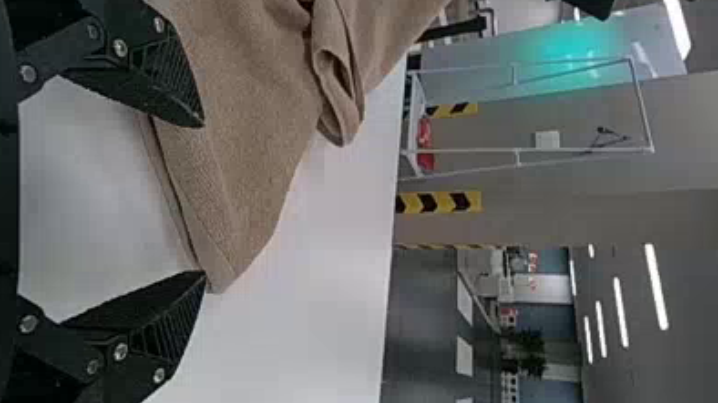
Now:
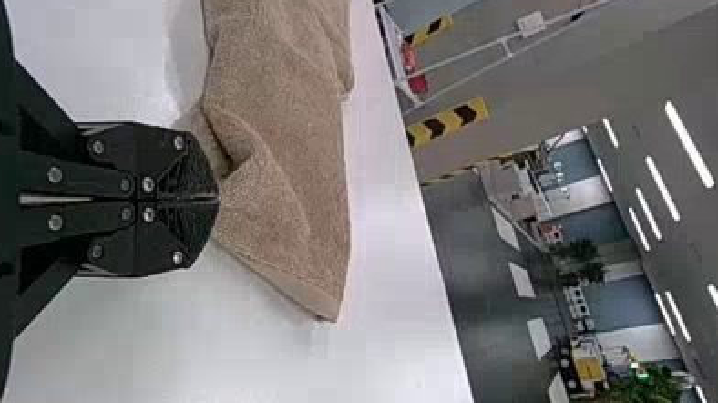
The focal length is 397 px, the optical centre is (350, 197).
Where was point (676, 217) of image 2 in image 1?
[625, 344]
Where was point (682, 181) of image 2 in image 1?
[639, 311]
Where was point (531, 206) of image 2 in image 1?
[495, 287]
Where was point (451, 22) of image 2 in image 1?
[475, 111]
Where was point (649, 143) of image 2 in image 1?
[621, 265]
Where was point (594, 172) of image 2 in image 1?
[564, 271]
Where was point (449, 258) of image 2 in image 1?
[402, 322]
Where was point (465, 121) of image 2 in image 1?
[458, 208]
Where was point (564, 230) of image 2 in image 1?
[519, 317]
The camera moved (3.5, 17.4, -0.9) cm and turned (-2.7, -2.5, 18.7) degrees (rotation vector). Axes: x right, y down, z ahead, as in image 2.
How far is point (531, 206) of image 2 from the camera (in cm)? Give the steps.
Same point in image 1: (495, 287)
Lens distortion: small
Corrected for the turn = (495, 287) rotated by (2.7, 2.5, -18.7) degrees = (532, 215)
Parallax in y = 215 - 206 = 9 px, too small to triangulate
Estimated depth: about 793.3 cm
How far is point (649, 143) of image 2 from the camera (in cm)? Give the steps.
Same point in image 1: (621, 265)
Lens distortion: small
Corrected for the turn = (621, 265) rotated by (2.7, 2.5, -18.7) degrees = (651, 152)
Parallax in y = 152 - 143 = 9 px, too small to triangulate
Estimated depth: about 693.6 cm
